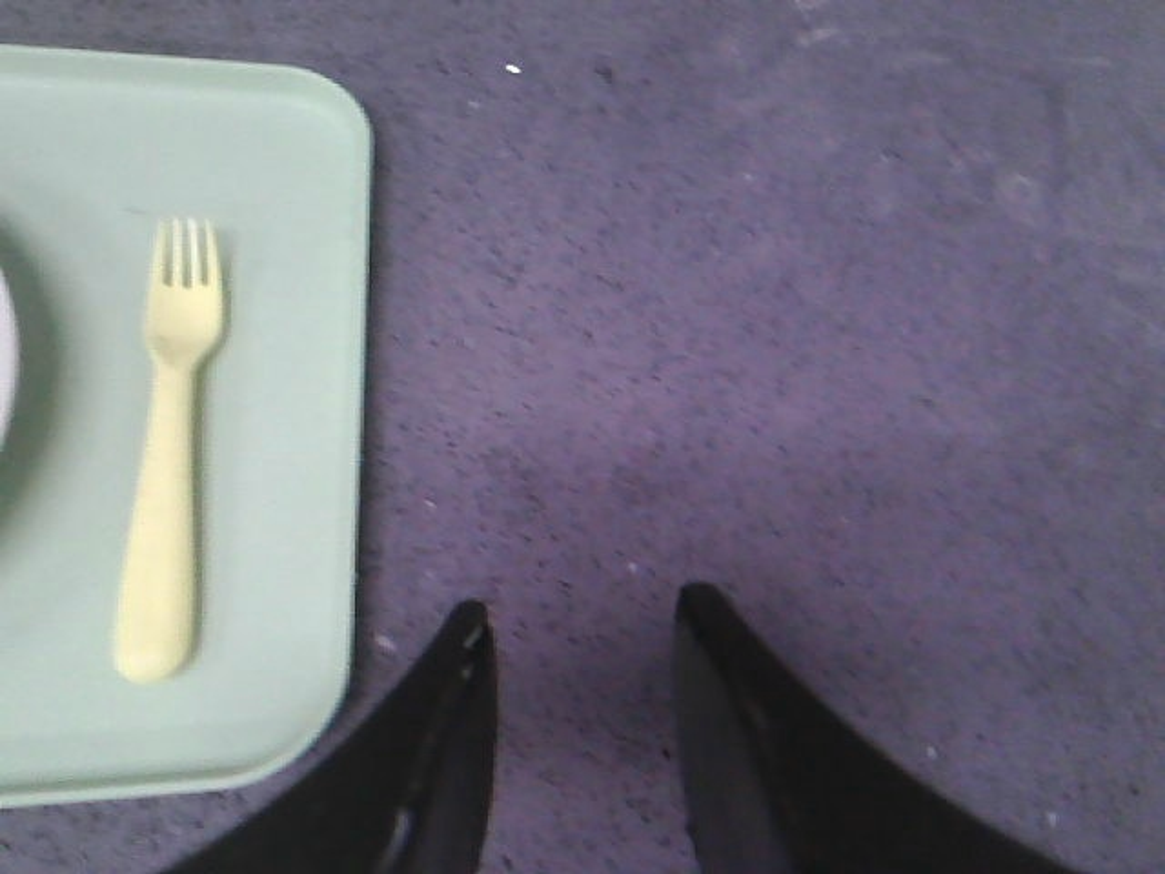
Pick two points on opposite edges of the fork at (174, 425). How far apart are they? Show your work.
True span ≈ 16.1 cm
Edges: (150, 681), (194, 221)
Span in pixels = √((194 - 150)² + (681 - 221)²) = 462 px
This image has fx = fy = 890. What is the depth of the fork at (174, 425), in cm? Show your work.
Depth = focal length · true span / span in pixels = 890 · 16.1 / 462 = 31.0 cm
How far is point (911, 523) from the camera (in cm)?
34.3
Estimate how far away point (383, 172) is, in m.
0.360
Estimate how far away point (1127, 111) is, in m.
0.453
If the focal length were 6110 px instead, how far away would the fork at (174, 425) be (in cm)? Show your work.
Depth = focal length · true span / span in pixels = 6110 · 16.1 / 462 = 212.9 cm
